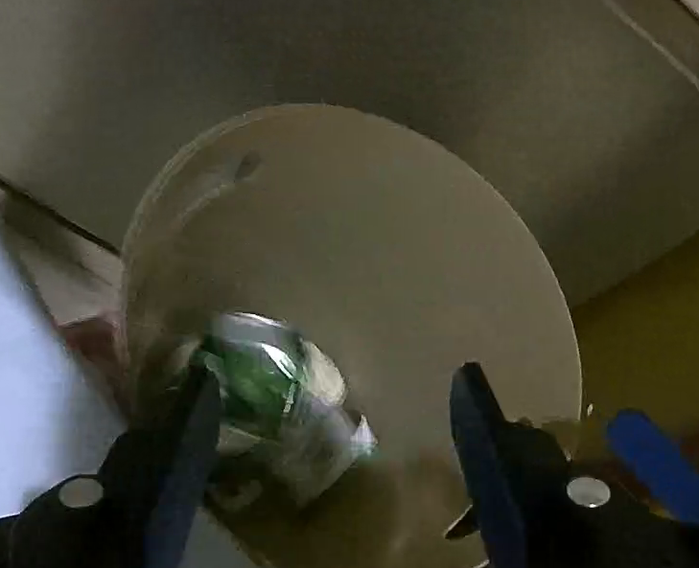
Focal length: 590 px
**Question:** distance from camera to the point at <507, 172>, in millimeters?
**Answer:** 485 mm.

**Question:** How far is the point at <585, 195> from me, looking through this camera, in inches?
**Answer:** 18.9 in.

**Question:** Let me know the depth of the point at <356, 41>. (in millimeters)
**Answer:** 423 mm.

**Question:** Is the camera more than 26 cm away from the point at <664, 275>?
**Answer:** Yes.

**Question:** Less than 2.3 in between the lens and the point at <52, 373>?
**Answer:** No.

